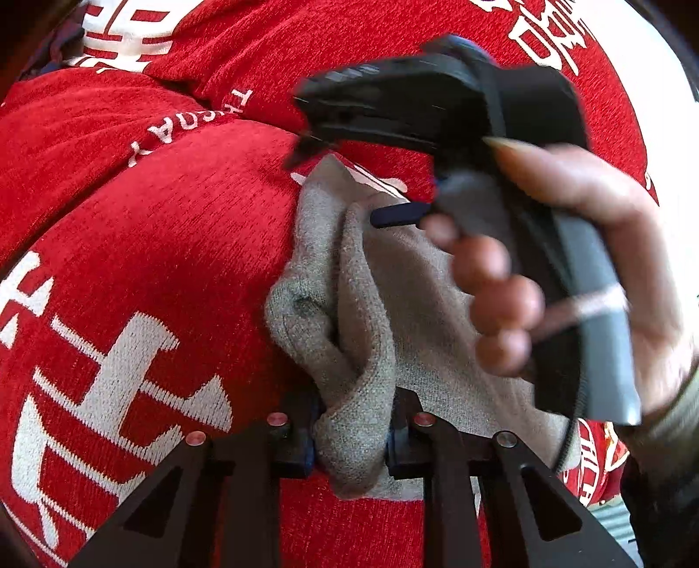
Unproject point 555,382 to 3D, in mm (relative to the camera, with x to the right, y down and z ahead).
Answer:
(61, 25, 61)

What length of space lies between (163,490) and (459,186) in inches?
5.61

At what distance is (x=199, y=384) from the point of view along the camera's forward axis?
9.0 cm

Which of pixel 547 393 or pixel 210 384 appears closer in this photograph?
pixel 547 393

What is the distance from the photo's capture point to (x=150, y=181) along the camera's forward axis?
13.6 cm

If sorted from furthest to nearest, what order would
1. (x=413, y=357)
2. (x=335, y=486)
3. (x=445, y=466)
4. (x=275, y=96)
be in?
(x=275, y=96) > (x=413, y=357) > (x=335, y=486) > (x=445, y=466)

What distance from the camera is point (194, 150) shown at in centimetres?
18.2

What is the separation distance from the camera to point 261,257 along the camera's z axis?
14.3cm

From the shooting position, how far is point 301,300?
0.12 metres

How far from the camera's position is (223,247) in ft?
0.44

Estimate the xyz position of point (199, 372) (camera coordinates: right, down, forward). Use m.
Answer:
(-0.061, 0.030, 0.092)

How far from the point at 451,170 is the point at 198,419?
5.62 inches

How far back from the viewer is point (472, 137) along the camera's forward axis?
88mm

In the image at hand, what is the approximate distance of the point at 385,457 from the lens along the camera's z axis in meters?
0.07

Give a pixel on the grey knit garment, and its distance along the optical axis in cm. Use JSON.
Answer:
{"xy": [419, 297], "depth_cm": 18.0}

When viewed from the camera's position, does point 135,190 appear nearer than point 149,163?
Yes

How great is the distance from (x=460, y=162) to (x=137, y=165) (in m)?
0.23

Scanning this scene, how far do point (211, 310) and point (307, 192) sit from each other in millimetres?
113

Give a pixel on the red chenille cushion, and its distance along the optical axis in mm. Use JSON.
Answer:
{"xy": [174, 244], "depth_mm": 117}
